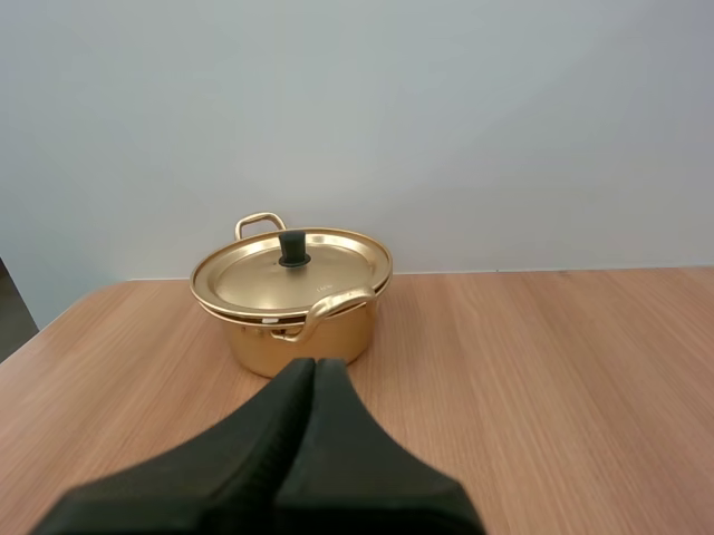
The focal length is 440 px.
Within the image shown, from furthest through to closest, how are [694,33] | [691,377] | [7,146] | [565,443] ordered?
1. [7,146]
2. [694,33]
3. [691,377]
4. [565,443]

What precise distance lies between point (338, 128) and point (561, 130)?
22.2 cm

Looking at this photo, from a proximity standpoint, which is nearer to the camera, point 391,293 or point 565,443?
point 565,443

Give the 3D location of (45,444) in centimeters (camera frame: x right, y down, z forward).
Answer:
(-22.8, 12.7, 30.7)

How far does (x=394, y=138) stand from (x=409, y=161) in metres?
0.028

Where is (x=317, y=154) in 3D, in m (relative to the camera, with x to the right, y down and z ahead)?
(-0.049, -0.116, 0.449)

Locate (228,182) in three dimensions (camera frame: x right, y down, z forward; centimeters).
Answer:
(-14.7, -9.1, 46.7)

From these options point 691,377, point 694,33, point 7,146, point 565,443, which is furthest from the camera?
point 7,146

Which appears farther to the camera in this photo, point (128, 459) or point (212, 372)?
point (212, 372)

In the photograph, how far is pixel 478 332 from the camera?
39.8cm

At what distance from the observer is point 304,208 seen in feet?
1.570

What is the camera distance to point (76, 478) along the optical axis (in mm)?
279

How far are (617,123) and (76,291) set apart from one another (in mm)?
646

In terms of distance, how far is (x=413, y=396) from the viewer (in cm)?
33.0

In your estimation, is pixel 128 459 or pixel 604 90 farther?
pixel 604 90

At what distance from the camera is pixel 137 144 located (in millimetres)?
450

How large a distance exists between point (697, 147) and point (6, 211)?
29.48 inches

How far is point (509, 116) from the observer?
16.67 inches

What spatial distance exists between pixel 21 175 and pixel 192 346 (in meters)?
0.284

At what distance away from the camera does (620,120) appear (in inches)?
16.58

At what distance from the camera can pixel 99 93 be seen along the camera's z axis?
0.426 m

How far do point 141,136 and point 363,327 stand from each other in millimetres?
311

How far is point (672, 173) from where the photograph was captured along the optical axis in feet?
1.455
